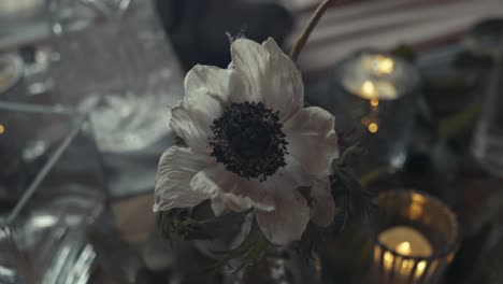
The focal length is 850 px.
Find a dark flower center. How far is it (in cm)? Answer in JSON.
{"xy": [249, 140], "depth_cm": 35.1}
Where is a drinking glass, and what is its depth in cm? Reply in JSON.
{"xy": [375, 104], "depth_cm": 59.2}
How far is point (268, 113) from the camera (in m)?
0.358
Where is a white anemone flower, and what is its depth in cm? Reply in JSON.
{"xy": [250, 143], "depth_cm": 35.1}
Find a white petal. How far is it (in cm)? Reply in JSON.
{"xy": [286, 206], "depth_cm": 35.8}
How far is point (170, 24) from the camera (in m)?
0.673
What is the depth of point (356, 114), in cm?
59.8
